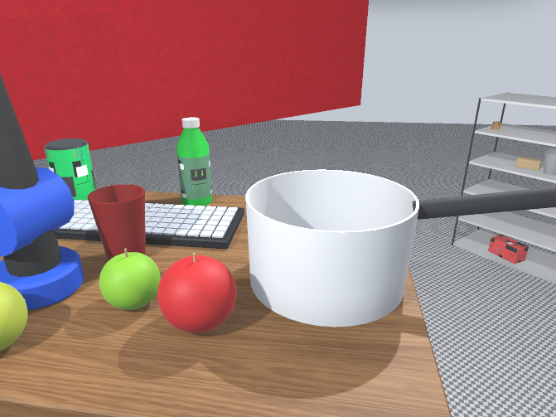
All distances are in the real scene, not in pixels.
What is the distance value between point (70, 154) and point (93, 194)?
0.763ft

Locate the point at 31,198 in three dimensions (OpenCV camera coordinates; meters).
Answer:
(-0.272, -0.011, 0.453)

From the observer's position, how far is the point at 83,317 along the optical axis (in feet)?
1.53

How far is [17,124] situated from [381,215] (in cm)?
45.2

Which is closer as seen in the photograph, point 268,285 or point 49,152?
point 268,285

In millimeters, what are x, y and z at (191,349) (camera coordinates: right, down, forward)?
(-87, 143, 421)

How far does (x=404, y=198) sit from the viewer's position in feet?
1.72

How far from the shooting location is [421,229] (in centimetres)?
228.5

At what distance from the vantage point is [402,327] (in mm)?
457

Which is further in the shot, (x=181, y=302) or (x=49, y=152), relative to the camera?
(x=49, y=152)

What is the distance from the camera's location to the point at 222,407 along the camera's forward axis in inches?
14.02

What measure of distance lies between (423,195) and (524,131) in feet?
3.01

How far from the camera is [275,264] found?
1.482 feet

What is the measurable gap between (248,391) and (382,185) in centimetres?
31.5

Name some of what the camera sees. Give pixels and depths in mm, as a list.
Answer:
- cup [119, 218]: 534 mm
- pot [353, 259]: 423 mm
- bottle [194, 165]: 736 mm
- can [72, 165]: 748 mm

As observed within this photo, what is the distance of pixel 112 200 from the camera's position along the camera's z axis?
586 mm

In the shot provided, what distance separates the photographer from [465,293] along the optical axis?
1.73 metres
